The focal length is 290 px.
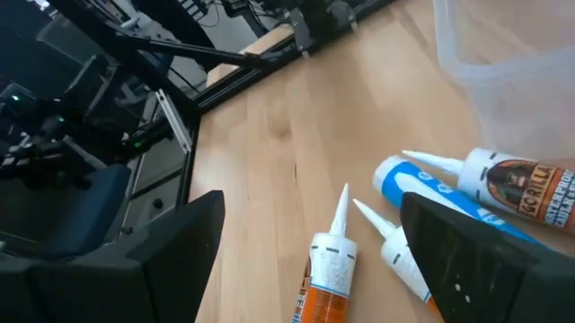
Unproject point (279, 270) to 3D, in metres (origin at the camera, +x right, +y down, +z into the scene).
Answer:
(-0.008, 0.137, 0.367)

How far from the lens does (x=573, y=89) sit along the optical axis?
224mm

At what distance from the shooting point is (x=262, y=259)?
0.391m

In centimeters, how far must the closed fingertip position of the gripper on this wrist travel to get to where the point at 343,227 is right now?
23.1

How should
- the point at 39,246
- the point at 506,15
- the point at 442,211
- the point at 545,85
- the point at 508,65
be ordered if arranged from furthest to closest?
the point at 39,246
the point at 506,15
the point at 545,85
the point at 508,65
the point at 442,211

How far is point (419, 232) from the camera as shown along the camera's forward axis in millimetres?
102

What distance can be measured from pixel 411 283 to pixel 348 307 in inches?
3.28

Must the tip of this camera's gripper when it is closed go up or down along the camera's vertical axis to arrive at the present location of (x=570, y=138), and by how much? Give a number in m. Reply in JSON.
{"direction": "up", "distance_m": 0.039}

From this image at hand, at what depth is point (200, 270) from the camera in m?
0.086

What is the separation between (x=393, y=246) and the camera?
10.28 inches

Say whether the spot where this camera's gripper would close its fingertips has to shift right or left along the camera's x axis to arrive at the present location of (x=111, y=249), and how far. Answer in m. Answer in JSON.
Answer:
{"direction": "left", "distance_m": 0.048}

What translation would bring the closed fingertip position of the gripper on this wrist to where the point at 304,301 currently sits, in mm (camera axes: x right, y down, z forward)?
(7, 118, 176)

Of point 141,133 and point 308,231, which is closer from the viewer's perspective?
point 308,231

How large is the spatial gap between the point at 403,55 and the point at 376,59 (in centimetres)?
4.3

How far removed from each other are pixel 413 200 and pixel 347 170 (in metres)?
0.285

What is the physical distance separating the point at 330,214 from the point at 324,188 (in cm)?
4.1

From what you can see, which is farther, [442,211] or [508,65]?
[508,65]

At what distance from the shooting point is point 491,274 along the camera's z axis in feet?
0.229

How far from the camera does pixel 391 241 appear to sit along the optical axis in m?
0.264

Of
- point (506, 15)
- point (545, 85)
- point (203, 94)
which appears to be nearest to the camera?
point (545, 85)

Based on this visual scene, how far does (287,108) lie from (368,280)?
33.3 cm

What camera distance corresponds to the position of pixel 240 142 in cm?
56.4

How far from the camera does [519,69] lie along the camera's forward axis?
0.567ft

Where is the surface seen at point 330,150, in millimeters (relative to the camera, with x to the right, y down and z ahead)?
(64, -17, 426)

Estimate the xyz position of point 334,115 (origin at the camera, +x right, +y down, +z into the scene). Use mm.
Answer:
(76, -74, 458)

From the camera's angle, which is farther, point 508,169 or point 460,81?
point 508,169

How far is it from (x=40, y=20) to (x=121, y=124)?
2.735 meters
